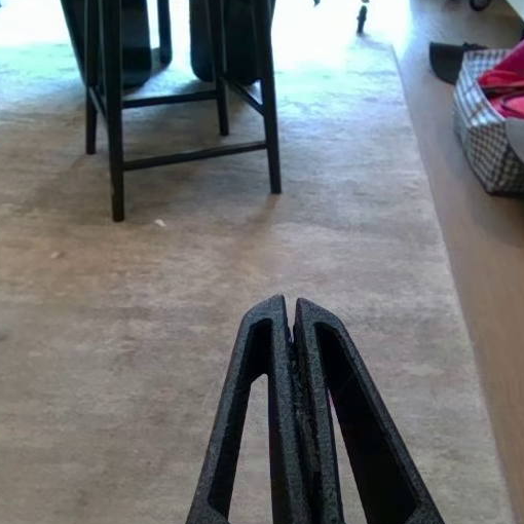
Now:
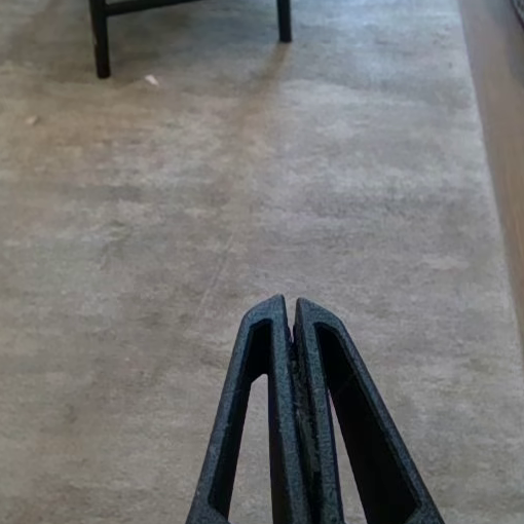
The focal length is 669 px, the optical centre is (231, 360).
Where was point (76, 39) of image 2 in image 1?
[95, 191]
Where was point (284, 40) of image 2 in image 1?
[275, 192]
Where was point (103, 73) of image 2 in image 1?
[118, 217]
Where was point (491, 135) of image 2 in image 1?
[457, 266]
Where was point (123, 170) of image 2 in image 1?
[134, 294]
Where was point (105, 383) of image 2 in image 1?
[115, 472]
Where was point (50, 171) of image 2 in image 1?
[70, 295]
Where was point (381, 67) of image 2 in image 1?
[359, 213]
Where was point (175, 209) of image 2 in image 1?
[180, 326]
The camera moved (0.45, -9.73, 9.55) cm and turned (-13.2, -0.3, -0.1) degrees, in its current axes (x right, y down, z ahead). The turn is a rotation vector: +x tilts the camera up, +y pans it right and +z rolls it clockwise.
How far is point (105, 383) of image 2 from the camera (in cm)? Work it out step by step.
In image 1: (115, 472)
Lens distortion: small
Without the rotation = (115, 472) rotated by (13.2, 0.3, 0.1) degrees = (120, 317)
Shift in y = 317 - 383 = -66 px
Pixels from centre = 317 - 360 = -43 px
Depth = (focal length × move down - pixels from centre × move ahead) / shift = (669 × (-9.73) - (-43) × 9.55) / (-66) = (-6509.37 - (-410.65)) / (-66) = -6098.72 / (-66) = 92.4 cm
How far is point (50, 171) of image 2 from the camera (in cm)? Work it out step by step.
In image 1: (70, 295)
Lens distortion: small
Without the rotation = (70, 295) rotated by (13.2, 0.3, 0.1) degrees = (66, 133)
Shift in y = 133 - 171 = -38 px
Pixels from centre = 133 - 360 = -227 px
Depth = (focal length × move down - pixels from centre × move ahead) / shift = (669 × (-9.73) - (-227) × 9.55) / (-38) = (-6509.37 - (-2167.85)) / (-38) = -4341.52 / (-38) = 114.3 cm
